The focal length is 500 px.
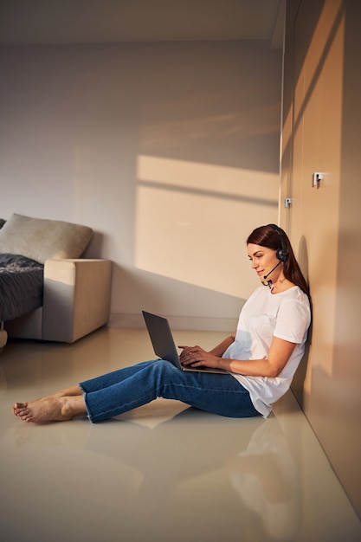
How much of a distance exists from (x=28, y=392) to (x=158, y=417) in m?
0.69

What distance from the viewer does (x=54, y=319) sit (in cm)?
348

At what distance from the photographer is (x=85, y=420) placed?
1.89 meters

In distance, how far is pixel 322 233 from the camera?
178 centimetres

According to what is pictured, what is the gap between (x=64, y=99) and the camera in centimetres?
457

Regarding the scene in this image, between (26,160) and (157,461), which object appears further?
(26,160)

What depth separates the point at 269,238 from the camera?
1.90 m

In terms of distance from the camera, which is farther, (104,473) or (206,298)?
(206,298)

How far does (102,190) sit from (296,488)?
359 cm

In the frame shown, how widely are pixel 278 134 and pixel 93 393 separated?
10.7 feet

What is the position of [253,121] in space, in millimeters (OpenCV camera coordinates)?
(642, -1319, 4395)

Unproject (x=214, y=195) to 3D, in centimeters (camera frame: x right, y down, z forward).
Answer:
(30, -68, 444)

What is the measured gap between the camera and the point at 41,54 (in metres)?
4.58

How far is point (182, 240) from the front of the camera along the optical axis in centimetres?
448

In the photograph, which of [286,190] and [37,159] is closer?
[286,190]

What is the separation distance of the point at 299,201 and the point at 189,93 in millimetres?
2494

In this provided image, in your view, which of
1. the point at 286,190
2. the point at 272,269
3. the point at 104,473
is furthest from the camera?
the point at 286,190

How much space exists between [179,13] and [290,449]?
3528 millimetres

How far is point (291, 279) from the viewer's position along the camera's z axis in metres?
1.95

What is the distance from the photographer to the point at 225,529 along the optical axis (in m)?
1.13

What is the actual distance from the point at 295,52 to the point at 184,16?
1740mm

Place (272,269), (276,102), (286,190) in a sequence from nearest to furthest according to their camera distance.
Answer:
(272,269) < (286,190) < (276,102)

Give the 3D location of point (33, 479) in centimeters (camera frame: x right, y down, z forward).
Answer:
(-41, 58, 139)
